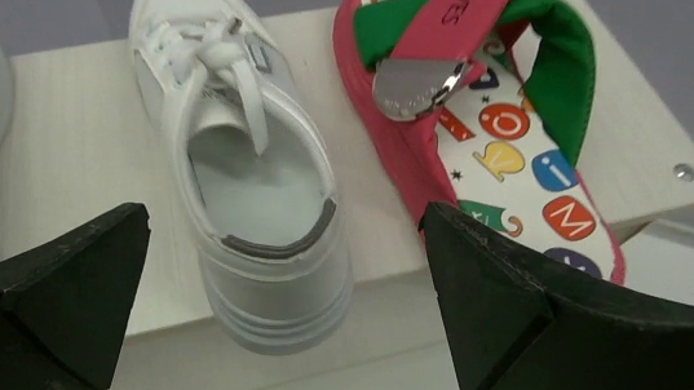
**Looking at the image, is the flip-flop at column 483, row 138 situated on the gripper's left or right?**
right

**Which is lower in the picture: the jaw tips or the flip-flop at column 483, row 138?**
the jaw tips

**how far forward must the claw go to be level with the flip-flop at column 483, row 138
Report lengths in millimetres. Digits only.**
90

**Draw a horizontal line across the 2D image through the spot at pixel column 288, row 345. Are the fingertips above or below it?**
above

